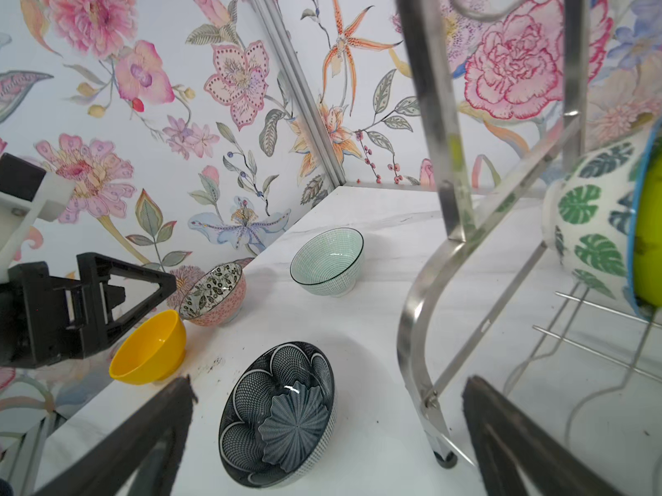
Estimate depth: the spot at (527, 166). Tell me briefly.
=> Measured from the camera, the spot at (527, 166) is 7.7 inches away.
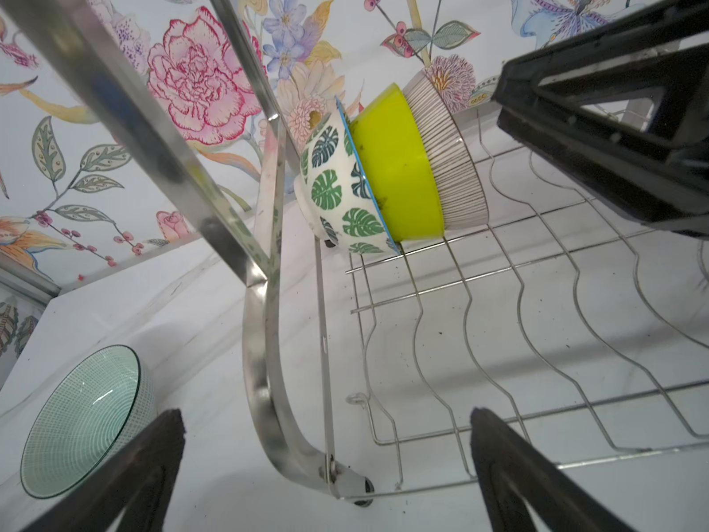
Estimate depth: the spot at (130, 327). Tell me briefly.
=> Measured from the camera, the spot at (130, 327) is 14.5 inches away.
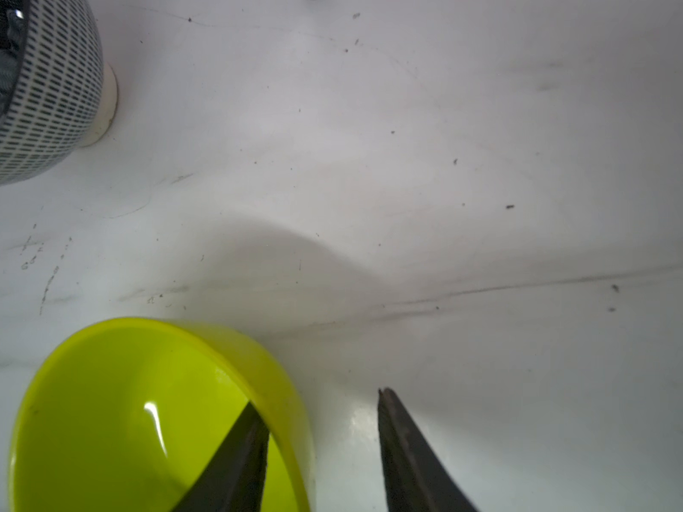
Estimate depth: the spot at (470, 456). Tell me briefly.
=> Measured from the camera, the spot at (470, 456) is 4.7 inches away.
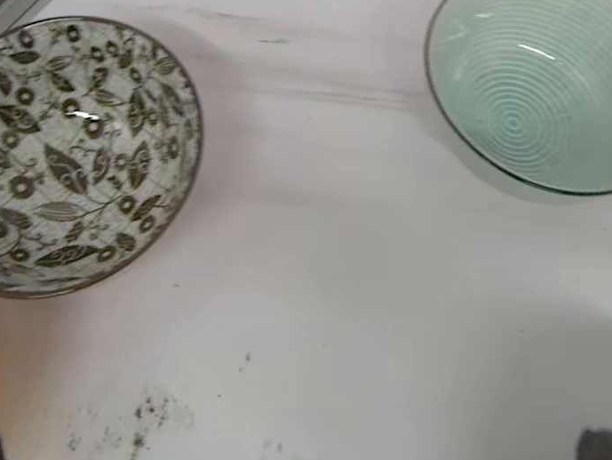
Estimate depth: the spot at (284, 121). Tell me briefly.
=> Measured from the camera, the spot at (284, 121) is 12.2 inches away.
